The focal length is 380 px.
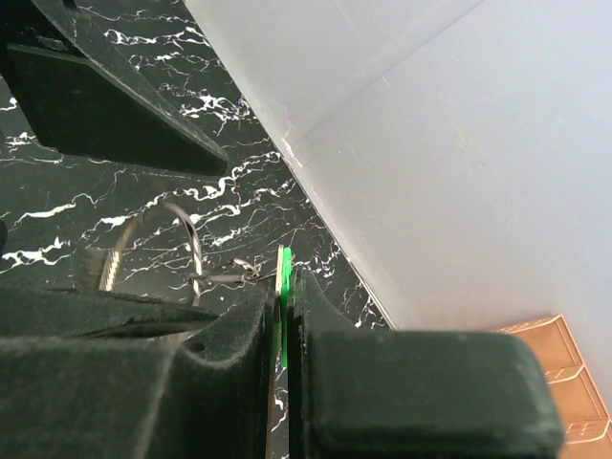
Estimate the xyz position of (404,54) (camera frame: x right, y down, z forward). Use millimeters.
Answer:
(155, -281, 590)

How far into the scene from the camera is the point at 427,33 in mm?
564

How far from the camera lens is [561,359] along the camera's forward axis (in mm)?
599

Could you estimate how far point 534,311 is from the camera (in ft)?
2.072

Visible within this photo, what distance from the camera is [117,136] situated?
0.149 meters

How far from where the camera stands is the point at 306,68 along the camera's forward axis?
26.62 inches

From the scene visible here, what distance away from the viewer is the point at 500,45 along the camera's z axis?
0.525m

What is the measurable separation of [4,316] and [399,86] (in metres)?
0.627

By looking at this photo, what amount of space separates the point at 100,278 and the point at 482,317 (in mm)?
621

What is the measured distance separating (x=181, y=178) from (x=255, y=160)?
164 mm

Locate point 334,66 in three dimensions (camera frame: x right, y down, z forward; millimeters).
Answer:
(48, -289, 651)

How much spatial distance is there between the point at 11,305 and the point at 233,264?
458 mm

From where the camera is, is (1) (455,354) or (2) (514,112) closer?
(1) (455,354)

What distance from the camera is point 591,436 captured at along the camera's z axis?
531mm

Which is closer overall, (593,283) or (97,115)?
(97,115)

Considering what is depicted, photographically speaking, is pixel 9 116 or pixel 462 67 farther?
pixel 462 67

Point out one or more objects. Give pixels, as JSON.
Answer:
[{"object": "bright green key", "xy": [284, 320]}]

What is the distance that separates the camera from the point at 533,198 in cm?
57.2
